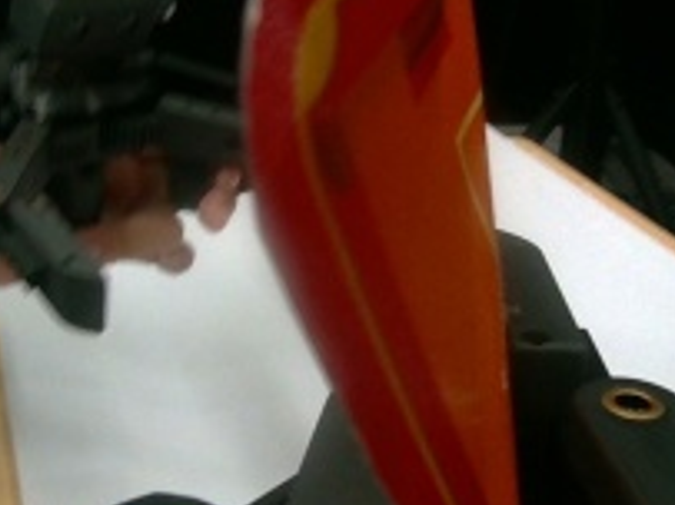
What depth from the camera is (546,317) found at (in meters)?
0.082

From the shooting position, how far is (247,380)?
49.3 cm

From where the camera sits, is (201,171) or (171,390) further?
(171,390)

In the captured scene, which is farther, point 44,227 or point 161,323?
point 161,323

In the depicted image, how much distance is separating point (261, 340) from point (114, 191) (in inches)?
9.16

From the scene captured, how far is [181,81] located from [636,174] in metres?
1.514

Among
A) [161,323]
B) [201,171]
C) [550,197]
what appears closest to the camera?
[201,171]

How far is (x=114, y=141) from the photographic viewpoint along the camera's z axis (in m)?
0.275

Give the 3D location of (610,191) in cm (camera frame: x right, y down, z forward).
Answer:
(67.9, -15.3, 174.9)

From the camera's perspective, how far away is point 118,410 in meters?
0.482

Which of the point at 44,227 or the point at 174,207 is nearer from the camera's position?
the point at 44,227

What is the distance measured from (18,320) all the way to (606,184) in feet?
4.959

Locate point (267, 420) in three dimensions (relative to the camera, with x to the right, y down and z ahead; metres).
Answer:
(-0.043, 0.107, 0.463)

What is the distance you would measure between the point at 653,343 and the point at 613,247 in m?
0.114

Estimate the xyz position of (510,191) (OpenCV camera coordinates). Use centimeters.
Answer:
(16.1, -5.7, 66.0)

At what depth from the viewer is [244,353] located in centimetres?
51.3

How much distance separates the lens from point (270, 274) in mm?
585

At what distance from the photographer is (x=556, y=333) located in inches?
3.10

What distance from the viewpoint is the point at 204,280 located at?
584 millimetres

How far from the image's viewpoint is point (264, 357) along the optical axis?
510mm

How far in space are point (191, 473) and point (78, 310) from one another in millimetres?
256

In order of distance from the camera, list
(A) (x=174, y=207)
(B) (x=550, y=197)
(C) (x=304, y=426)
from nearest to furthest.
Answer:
(A) (x=174, y=207)
(C) (x=304, y=426)
(B) (x=550, y=197)

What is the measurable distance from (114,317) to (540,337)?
516 mm
